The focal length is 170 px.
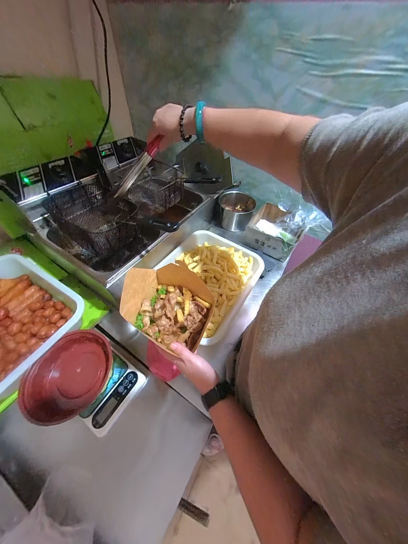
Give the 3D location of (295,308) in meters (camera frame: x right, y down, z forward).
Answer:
(0.117, 0.047, 0.219)

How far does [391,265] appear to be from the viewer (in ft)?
0.517

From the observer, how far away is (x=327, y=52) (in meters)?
0.451

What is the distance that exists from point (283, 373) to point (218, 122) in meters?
0.441

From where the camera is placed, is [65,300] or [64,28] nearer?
[65,300]

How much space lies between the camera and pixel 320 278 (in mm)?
207

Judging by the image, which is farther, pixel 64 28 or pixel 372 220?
pixel 64 28

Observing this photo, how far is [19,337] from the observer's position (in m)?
0.444

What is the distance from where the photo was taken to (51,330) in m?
0.467

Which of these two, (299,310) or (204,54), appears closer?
(299,310)

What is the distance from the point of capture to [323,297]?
0.651ft

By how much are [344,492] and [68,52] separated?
133.3cm

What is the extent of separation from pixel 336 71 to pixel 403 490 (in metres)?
0.800

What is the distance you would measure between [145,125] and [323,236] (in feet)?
3.527

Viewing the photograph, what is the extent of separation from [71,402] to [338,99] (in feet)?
3.345

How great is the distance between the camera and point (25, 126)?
1.873 feet

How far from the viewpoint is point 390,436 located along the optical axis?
114 mm

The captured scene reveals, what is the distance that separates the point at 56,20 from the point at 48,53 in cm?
16.9

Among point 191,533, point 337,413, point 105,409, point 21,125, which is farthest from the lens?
point 191,533

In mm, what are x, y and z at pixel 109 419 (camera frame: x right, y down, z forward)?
(-211, 328, 384)

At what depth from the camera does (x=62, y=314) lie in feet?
1.665

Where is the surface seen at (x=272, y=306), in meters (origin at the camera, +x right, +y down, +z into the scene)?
(0.101, 0.050, 0.253)

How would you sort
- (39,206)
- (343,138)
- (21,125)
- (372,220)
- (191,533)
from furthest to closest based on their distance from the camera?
(191,533) > (21,125) > (39,206) > (343,138) > (372,220)
